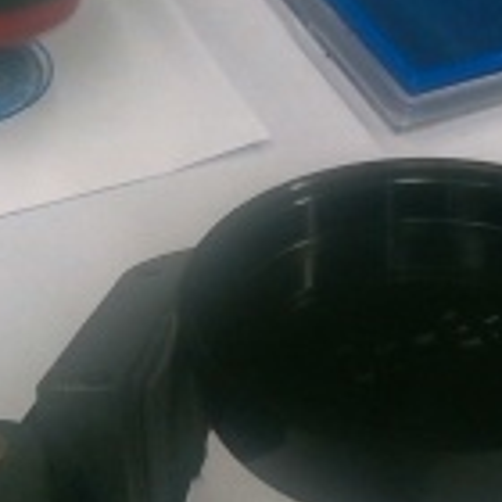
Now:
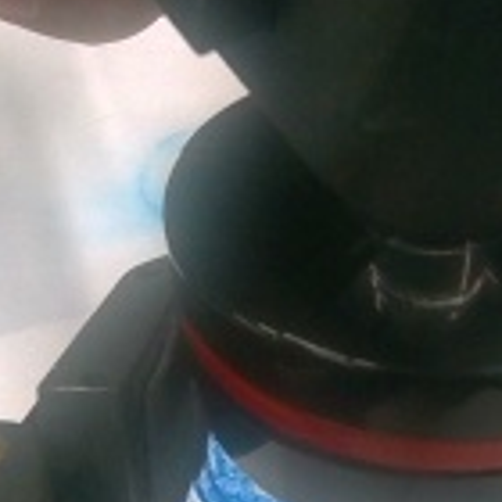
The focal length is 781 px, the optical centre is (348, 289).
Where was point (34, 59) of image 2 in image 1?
out of view
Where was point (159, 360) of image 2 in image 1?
on the gripper
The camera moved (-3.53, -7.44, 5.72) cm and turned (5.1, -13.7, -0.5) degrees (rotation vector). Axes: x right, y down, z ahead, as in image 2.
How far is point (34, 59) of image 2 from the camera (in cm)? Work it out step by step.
Match in image 1: out of view, so can't triangulate
Depth by eye ~ 26.3 cm
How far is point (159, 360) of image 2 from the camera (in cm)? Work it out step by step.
Match in image 1: it moves with the camera, so can't triangulate
Depth by eye ~ 8.2 cm
